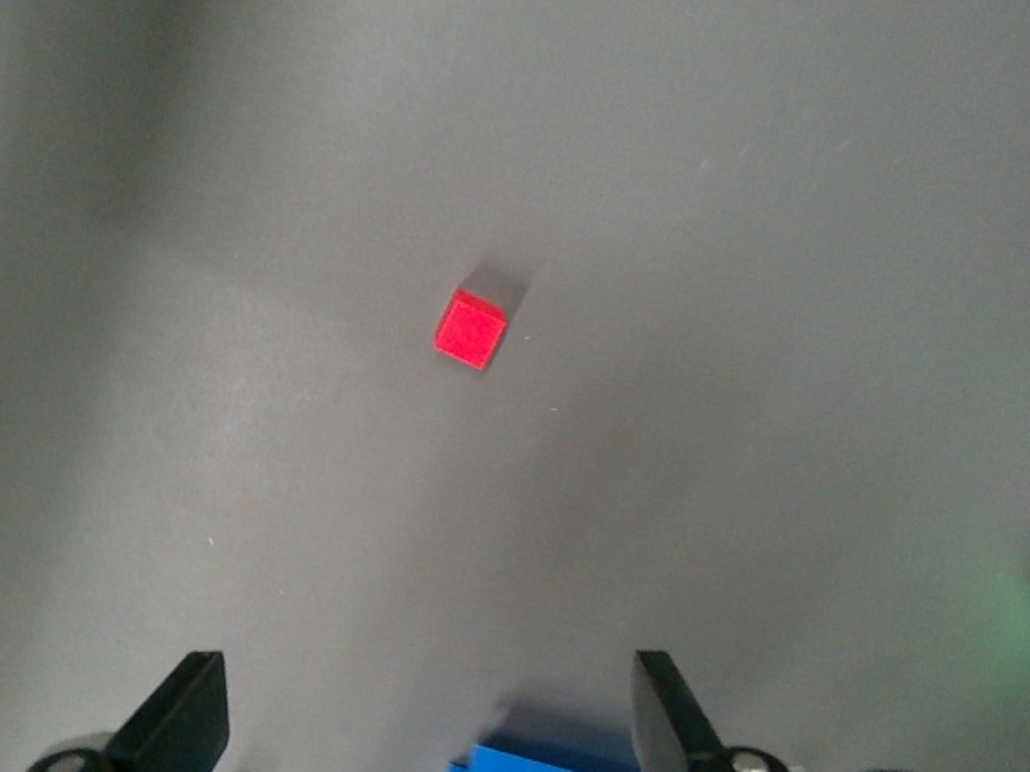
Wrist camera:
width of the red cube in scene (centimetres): 4.0
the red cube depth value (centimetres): 45.6
